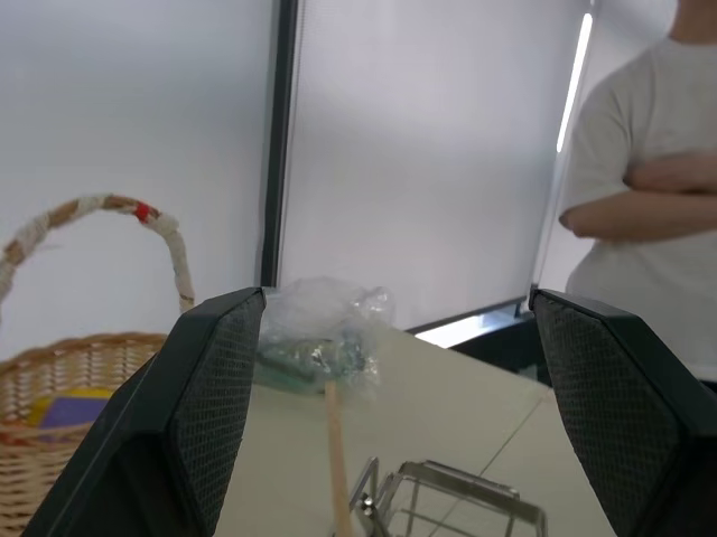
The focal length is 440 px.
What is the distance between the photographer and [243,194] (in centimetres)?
87.5

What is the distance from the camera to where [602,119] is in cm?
85.5

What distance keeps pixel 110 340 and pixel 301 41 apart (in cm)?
67.6

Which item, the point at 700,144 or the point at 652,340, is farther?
the point at 700,144

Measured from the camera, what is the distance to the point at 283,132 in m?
0.880

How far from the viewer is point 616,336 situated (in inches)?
2.83

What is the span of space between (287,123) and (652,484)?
35.30 inches

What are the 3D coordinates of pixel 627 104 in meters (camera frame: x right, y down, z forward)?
(0.524, -0.328, 0.845)

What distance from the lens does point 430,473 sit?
0.257 metres

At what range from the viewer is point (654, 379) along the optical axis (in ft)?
0.208

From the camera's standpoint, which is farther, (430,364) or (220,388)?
(430,364)

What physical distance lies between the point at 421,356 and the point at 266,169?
48.3 centimetres

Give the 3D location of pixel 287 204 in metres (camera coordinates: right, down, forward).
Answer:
(-0.151, -0.151, 0.965)

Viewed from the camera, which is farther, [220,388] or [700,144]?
[700,144]

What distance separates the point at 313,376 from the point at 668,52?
0.907 meters

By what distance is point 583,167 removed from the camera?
2.829 ft

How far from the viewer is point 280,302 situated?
2.172ft
